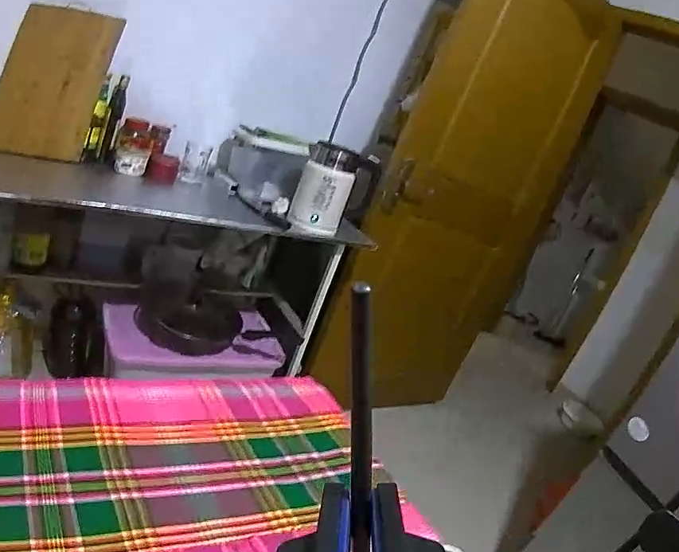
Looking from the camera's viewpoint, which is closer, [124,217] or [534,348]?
[124,217]

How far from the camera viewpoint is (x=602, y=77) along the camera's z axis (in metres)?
1.71

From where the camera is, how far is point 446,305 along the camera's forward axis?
6.261 feet

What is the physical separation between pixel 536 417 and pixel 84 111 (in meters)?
2.54

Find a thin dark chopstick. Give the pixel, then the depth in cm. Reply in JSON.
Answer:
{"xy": [360, 418], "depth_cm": 10.5}

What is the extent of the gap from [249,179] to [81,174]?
1.652ft

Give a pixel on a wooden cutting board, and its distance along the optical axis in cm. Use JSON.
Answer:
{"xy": [54, 84], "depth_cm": 114.6}

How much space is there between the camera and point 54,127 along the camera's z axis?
1187mm

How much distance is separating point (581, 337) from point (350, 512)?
3152 mm

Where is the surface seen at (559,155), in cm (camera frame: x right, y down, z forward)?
(88.0, -52.6, 182.8)

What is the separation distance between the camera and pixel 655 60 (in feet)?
8.20

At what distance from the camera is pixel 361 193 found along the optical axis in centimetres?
137.3

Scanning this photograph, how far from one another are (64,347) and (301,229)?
2.848ft

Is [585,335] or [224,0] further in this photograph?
[585,335]

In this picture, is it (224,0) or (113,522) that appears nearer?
(113,522)

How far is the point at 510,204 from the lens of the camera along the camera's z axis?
5.958 ft

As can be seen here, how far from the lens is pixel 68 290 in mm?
1398

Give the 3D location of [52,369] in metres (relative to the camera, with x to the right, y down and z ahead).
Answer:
(-0.963, 0.268, 1.410)

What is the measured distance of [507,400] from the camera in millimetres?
2547
